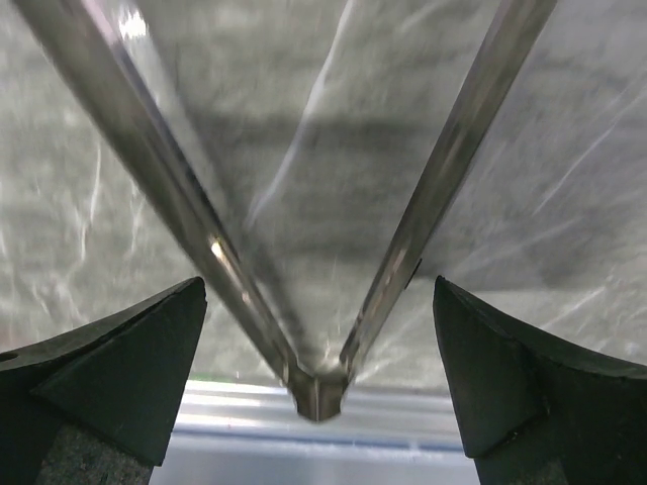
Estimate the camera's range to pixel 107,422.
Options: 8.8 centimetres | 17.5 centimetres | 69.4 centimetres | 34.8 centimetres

8.8 centimetres

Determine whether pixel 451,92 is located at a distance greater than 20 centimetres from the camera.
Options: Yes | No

No

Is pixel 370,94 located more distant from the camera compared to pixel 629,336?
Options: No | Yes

No

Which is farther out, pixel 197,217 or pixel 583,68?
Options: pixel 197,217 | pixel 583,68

pixel 197,217

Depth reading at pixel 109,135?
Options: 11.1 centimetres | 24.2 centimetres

11.1 centimetres

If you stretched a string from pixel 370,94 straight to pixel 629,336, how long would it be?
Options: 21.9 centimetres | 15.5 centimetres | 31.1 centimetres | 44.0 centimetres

15.5 centimetres

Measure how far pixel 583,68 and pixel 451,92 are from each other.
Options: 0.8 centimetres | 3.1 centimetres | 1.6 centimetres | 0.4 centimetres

3.1 centimetres

